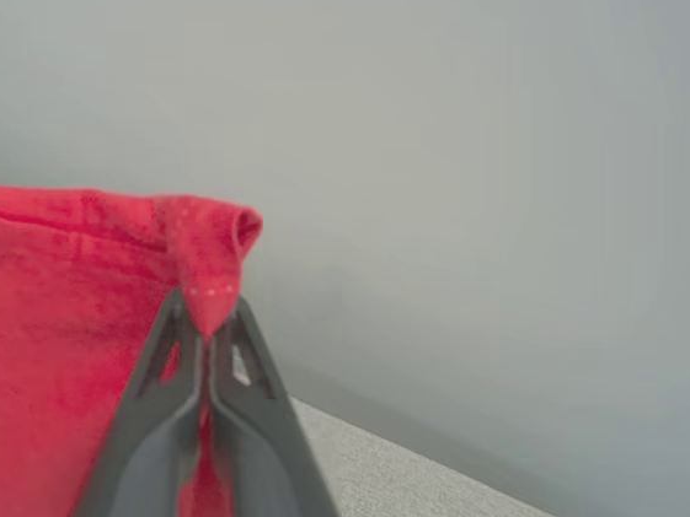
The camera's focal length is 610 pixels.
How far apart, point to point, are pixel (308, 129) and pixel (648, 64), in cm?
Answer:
Approximately 22.1 centimetres.
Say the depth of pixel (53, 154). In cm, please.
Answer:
Approximately 59.3 centimetres.
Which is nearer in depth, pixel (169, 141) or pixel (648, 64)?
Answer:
Pixel (648, 64).
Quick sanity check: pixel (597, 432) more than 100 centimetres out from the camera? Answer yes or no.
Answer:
No.
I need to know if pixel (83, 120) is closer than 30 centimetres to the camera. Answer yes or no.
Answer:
No.
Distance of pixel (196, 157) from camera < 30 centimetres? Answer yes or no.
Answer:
No.
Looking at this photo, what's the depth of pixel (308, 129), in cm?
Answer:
Approximately 49.3 centimetres.
